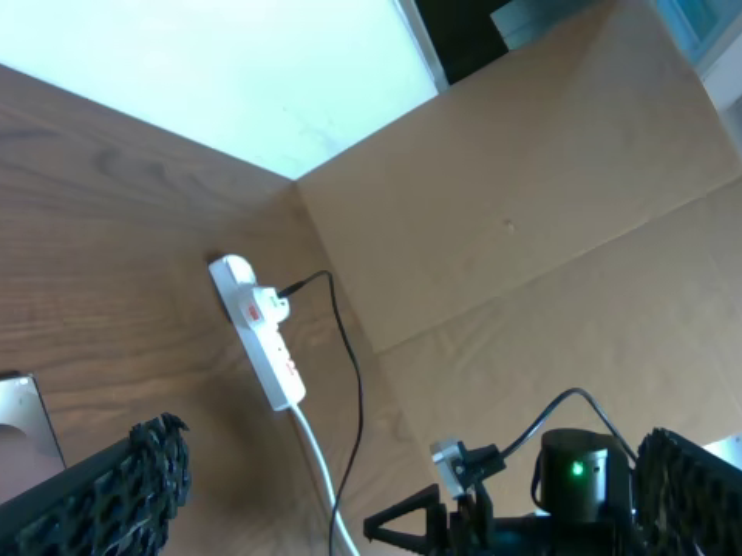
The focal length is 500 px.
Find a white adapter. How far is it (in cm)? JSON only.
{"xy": [257, 308], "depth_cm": 60.9}
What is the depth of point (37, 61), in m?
0.493
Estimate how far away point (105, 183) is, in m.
0.535
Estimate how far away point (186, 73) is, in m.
0.614
